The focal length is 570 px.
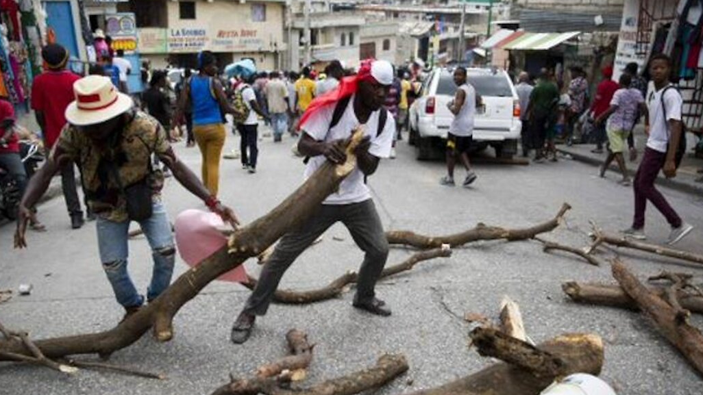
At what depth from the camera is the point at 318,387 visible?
2.84 metres

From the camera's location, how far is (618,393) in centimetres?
317

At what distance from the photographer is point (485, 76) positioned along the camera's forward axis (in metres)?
11.3

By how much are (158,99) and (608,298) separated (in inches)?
299

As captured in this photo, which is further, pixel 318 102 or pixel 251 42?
pixel 251 42

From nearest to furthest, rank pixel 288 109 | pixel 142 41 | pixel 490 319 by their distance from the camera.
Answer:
pixel 490 319
pixel 288 109
pixel 142 41

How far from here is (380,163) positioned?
36.2 ft

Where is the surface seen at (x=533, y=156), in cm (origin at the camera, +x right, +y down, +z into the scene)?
(388, -88, 1205)

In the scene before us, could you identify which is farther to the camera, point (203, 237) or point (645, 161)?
point (645, 161)

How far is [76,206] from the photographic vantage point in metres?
6.63

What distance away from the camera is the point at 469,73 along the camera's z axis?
37.6 ft

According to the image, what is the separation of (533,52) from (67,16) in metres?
14.7

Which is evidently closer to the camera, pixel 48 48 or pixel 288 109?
pixel 48 48

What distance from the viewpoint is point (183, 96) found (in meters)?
7.26

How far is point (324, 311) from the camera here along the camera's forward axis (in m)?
4.26

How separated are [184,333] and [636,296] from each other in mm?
3187

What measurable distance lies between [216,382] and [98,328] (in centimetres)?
124

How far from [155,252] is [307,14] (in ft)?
89.2

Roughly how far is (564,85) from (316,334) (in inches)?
621

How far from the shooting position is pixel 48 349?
11.3 ft

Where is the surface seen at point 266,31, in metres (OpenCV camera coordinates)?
(-6.34, -12.40, 42.75)

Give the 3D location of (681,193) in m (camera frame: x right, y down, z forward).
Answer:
(5.05, -0.06, 8.56)

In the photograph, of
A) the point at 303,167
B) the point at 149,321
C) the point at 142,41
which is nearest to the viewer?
the point at 149,321
